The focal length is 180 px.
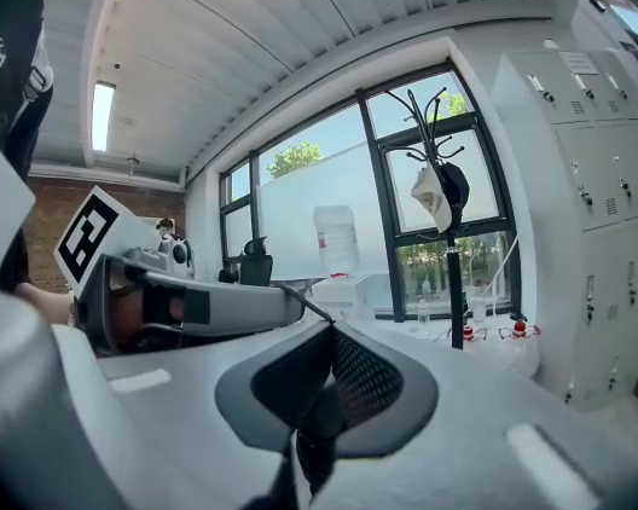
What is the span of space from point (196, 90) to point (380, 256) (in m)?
2.58

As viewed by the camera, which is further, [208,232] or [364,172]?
[208,232]

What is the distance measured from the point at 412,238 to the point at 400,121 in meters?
1.05

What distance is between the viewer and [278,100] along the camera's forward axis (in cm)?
154.3

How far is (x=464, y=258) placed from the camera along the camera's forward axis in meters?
1.18

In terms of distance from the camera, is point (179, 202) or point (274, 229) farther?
point (179, 202)

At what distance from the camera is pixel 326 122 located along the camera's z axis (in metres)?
1.67

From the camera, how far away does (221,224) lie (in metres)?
2.80

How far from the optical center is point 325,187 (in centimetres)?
170.6

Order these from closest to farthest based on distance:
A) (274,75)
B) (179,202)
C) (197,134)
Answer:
1. (274,75)
2. (197,134)
3. (179,202)

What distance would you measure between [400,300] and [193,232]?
331.7 centimetres

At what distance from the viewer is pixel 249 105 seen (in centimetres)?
174.3

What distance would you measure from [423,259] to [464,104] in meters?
1.37

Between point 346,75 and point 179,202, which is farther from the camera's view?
point 179,202

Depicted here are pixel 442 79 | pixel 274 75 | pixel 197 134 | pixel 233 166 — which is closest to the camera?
pixel 442 79

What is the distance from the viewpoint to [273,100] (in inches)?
60.44

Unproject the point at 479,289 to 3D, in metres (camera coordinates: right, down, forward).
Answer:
(1.269, 0.317, 1.158)

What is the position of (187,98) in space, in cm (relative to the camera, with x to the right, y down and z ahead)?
(-154.9, -169.4, 139.0)

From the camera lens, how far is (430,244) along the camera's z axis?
50.45 inches

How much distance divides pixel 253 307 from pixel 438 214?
716 millimetres

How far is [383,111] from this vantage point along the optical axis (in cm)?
131.7

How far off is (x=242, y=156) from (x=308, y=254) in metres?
1.87

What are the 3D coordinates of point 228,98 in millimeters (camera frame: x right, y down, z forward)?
(-1098, -1761, 1564)
